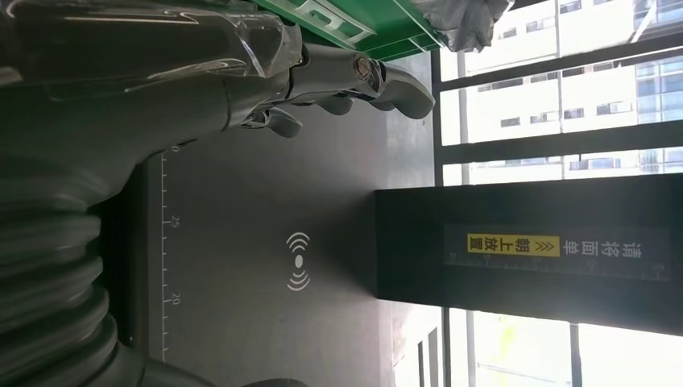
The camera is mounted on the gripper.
* **the spot at (x=113, y=220) depth value (inches):** 8
